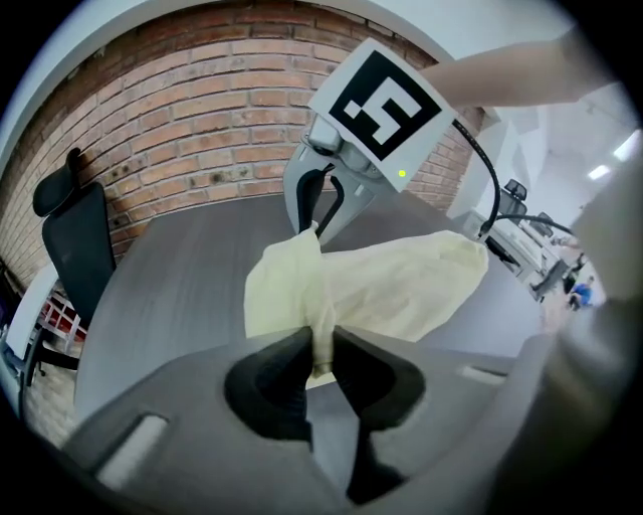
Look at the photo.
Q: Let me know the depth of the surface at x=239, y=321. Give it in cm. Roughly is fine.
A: Around 19 centimeters
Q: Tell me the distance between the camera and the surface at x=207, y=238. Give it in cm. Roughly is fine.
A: Around 32 centimeters
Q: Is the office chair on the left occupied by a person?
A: No, it's empty.
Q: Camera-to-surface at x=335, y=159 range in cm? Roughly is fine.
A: Around 13 centimeters
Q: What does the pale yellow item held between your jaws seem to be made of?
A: It seems to be made of soft fabric.
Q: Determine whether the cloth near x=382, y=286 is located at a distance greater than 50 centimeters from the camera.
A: No
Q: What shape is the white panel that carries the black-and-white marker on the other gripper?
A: Roughly square.
